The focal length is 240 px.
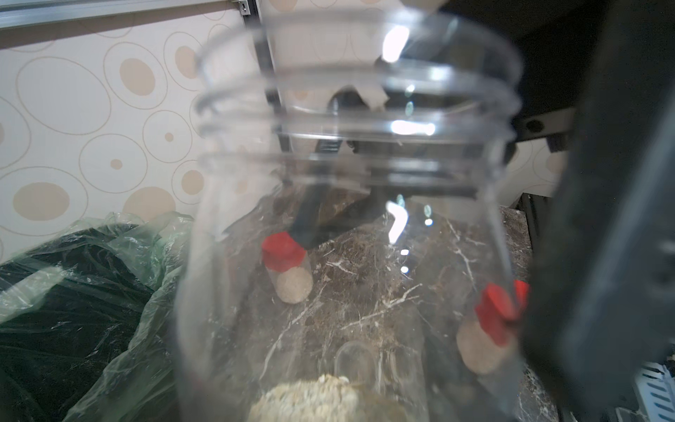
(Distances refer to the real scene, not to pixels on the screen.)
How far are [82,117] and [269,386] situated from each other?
1.638 ft

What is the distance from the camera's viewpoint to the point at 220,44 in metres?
0.56

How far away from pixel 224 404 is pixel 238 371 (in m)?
0.01

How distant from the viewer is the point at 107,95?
0.41 metres

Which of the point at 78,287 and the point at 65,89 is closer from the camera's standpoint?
the point at 78,287

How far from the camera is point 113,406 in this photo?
0.13 meters

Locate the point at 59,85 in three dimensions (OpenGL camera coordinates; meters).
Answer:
(-0.426, 0.182, -0.363)

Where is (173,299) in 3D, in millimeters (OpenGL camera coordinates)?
(-120, -62, -176)

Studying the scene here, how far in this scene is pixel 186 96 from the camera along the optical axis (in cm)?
53.5

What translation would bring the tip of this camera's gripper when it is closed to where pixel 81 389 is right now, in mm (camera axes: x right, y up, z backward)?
(-297, -145, -179)

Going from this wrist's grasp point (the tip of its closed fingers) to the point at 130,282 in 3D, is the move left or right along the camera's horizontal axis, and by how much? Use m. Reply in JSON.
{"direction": "left", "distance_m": 0.246}

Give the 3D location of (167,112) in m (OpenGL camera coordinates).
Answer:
(-0.361, 0.198, -0.507)

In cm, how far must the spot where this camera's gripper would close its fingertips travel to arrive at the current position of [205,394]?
22.2

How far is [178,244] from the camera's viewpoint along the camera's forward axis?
20.5 cm

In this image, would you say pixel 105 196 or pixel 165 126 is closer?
pixel 105 196

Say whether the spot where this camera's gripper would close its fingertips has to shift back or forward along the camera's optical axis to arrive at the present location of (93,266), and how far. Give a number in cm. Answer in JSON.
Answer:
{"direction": "forward", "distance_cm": 16.3}

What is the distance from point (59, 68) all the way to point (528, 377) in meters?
0.81

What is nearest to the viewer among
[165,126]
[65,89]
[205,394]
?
[205,394]

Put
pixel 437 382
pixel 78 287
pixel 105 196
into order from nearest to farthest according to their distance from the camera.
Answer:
pixel 437 382 → pixel 78 287 → pixel 105 196

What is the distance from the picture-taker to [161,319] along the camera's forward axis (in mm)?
164

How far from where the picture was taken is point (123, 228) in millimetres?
223

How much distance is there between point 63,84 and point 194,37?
261 mm

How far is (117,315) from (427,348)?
1.320 feet

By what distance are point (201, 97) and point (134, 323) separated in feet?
1.50

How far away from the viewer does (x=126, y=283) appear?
28.3 cm

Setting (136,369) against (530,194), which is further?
(530,194)

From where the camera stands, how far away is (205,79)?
548mm
